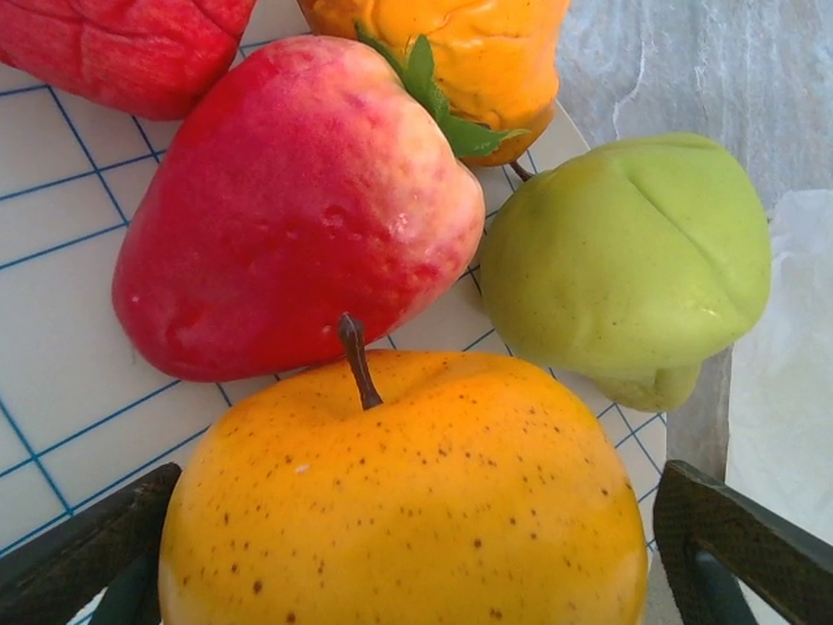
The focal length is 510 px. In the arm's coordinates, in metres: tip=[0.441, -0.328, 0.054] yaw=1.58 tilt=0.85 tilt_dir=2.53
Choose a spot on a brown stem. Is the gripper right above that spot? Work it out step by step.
Brown stem: pixel (361, 366)
Where the gripper would land: (422, 490)
Gap right in the picture ≈ -0.018 m
Gap up in the picture ≈ 0.022 m
Picture right, in the arm's axes = (cos(yaw), sin(yaw)) = (cos(1.58), sin(1.58)) = (-0.009, 1.000)
Picture up, in the arm's axes = (-sin(yaw), cos(yaw)) = (-1.000, -0.009)
Move = gap right × picture right + gap up × picture up = -0.018 × (-0.009, 1.000) + 0.022 × (-1.000, -0.009) = (-0.022, -0.018) m
Target = tip + move = (0.441, -0.328) + (-0.022, -0.018) = (0.419, -0.346) m
Distance to move = √((-0.022)² + (-0.018)²) = 0.028 m
Lined up (within 0.02 m)? 0.028 ≥ 0.02, so no
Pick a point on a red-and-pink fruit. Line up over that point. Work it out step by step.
Red-and-pink fruit: pixel (285, 208)
Where the gripper would land: (422, 490)
Gap right in the picture ≈ -0.031 m
Gap up in the picture ≈ 0.047 m
Picture right, in the arm's axes = (cos(yaw), sin(yaw)) = (cos(1.58), sin(1.58)) = (-0.009, 1.000)
Picture up, in the arm's axes = (-sin(yaw), cos(yaw)) = (-1.000, -0.009)
Move = gap right × picture right + gap up × picture up = -0.031 × (-0.009, 1.000) + 0.047 × (-1.000, -0.009) = (-0.047, -0.031) m
Target = tip + move = (0.441, -0.328) + (-0.047, -0.031) = (0.394, -0.359) m
Distance to move = √((-0.047)² + (-0.031)²) = 0.056 m
Lined up to begin with (within 0.02 m)? 0.056 ≥ 0.02, so no
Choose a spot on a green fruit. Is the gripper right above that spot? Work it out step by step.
Green fruit: pixel (624, 259)
Where the gripper would land: (422, 490)
Gap right in the picture ≈ 0.039 m
Gap up in the picture ≈ 0.046 m
Picture right, in the arm's axes = (cos(yaw), sin(yaw)) = (cos(1.58), sin(1.58)) = (-0.009, 1.000)
Picture up, in the arm's axes = (-sin(yaw), cos(yaw)) = (-1.000, -0.009)
Move = gap right × picture right + gap up × picture up = 0.039 × (-0.009, 1.000) + 0.046 × (-1.000, -0.009) = (-0.046, 0.039) m
Target = tip + move = (0.441, -0.328) + (-0.046, 0.039) = (0.395, -0.289) m
Distance to move = √((-0.046)² + 0.039²) = 0.060 m
Lined up (within 0.02 m)? 0.060 ≥ 0.02, so no
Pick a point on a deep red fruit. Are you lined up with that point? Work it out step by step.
Deep red fruit: pixel (117, 52)
Where the gripper would land: (422, 490)
Gap right in the picture ≈ -0.056 m
Gap up in the picture ≈ 0.070 m
Picture right, in the arm's axes = (cos(yaw), sin(yaw)) = (cos(1.58), sin(1.58)) = (-0.009, 1.000)
Picture up, in the arm's axes = (-sin(yaw), cos(yaw)) = (-1.000, -0.009)
Move = gap right × picture right + gap up × picture up = -0.056 × (-0.009, 1.000) + 0.070 × (-1.000, -0.009) = (-0.069, -0.057) m
Target = tip + move = (0.441, -0.328) + (-0.069, -0.057) = (0.372, -0.385) m
Distance to move = √((-0.069)² + (-0.057)²) = 0.089 m
Lined up (within 0.02 m)? 0.089 ≥ 0.02, so no
